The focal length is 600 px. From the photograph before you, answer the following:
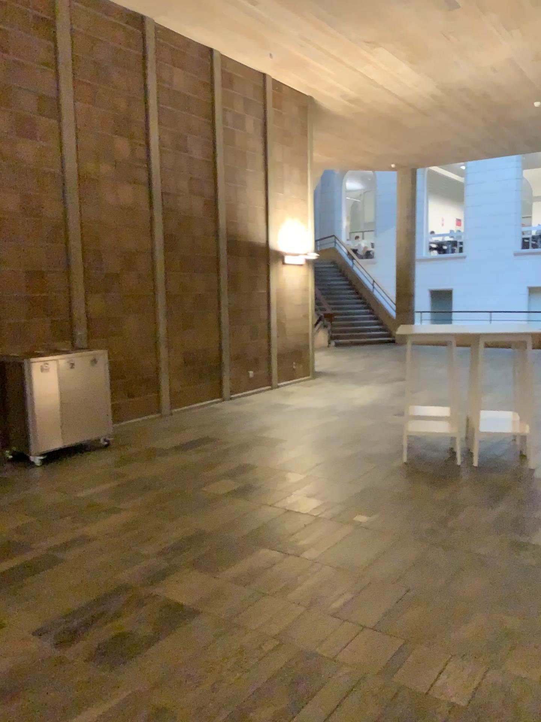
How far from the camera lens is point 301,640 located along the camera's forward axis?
106 inches

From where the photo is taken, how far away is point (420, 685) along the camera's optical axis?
7.80 feet

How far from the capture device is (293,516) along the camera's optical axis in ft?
13.6

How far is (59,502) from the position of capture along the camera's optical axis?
450 cm

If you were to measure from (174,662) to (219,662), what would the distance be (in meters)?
0.19

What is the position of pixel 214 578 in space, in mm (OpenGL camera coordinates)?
(-314, -1195, -3291)

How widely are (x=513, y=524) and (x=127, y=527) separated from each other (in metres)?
2.53

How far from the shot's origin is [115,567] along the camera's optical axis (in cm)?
344

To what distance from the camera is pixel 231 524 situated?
4027 millimetres

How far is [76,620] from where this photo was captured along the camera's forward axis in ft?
9.50

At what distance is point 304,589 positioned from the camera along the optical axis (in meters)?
3.15

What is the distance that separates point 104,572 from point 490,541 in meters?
2.28

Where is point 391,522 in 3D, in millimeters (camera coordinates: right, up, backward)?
(797, -1080, -4004)

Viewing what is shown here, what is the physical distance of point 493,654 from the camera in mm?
2562

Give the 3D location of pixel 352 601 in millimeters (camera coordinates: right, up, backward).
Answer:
(404, -1210, -3021)
